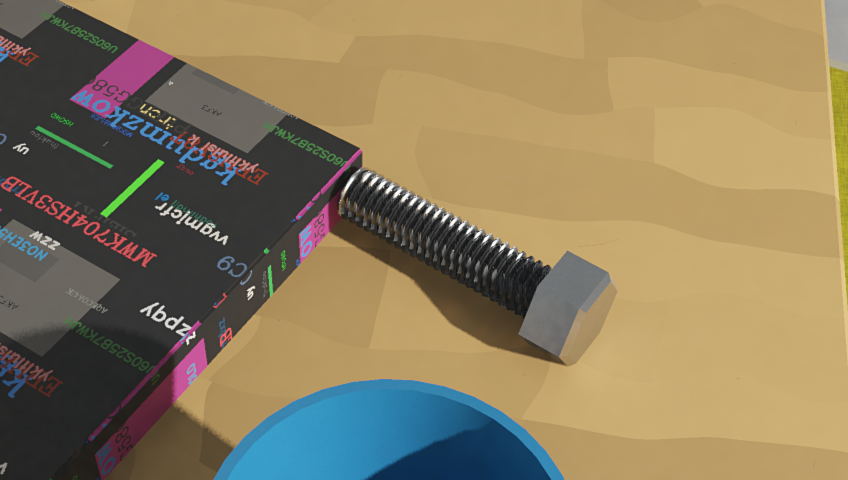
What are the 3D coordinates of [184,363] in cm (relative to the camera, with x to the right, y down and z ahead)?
(-7.5, 3.9, 44.6)

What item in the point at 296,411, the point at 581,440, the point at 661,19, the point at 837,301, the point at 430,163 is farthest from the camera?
the point at 661,19

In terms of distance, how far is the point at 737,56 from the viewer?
1.857 ft

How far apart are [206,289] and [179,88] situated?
0.304 ft

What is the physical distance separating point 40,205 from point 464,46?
182 millimetres

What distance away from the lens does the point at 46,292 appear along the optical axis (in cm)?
44.9

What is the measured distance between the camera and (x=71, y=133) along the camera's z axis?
0.494 metres

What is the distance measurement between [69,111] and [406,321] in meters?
0.141

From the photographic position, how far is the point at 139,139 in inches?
19.40

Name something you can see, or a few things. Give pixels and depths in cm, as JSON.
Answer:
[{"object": "bolt", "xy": [487, 265], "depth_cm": 46.4}]

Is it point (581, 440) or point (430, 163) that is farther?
point (430, 163)

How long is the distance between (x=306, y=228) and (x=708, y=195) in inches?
5.81

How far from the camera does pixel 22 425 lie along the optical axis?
41.7cm

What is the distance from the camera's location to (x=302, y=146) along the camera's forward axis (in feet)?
1.619

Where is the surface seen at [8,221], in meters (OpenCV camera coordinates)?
(-0.136, -0.006, 0.467)

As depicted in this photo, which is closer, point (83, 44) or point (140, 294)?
point (140, 294)

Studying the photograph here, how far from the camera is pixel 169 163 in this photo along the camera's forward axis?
48.6cm

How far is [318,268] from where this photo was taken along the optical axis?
489 millimetres
